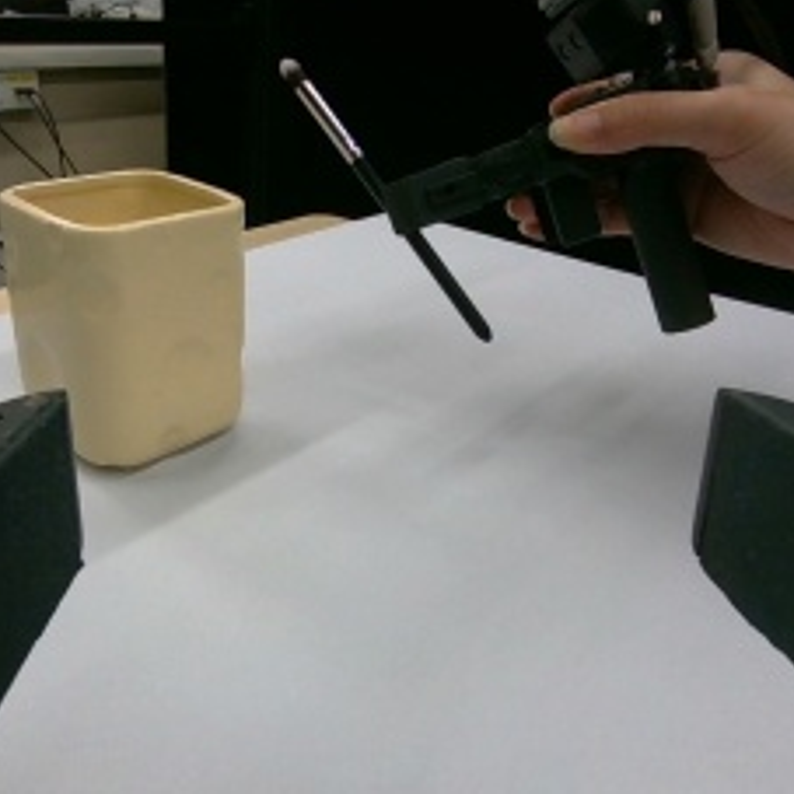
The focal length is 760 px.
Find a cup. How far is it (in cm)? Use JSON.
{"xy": [124, 260], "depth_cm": 28.2}
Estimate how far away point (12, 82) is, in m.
1.589
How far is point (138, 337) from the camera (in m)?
0.297
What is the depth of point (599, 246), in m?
1.235
